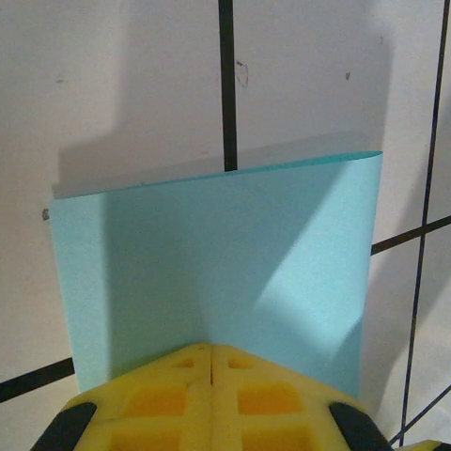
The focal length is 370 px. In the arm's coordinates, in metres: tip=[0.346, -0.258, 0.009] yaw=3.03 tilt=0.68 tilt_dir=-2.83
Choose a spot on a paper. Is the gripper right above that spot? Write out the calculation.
Paper: at (250, 260)
Going straight down, the gripper lands at: (204, 361)
Error right in the picture ≈ 0.011 m
Error up in the picture ≈ 0.025 m
Picture right, in the arm's axes = (cos(yaw), sin(yaw)) = (cos(3.03), sin(3.03)) = (-0.994, 0.111)
Picture up, in the arm's axes = (-sin(yaw), cos(yaw)) = (-0.111, -0.994)
Move = error right × picture right + error up × picture up = 0.011 × (-0.994, 0.111) + 0.025 × (-0.111, -0.994) = (-0.014, -0.024) m
Target = tip + move = (0.346, -0.258) + (-0.014, -0.024) = (0.332, -0.282) m
Distance to move = √((-0.014)² + (-0.024)²) = 0.028 m
Lined up (within 0.02 m)? 0.028 ≥ 0.02, so no
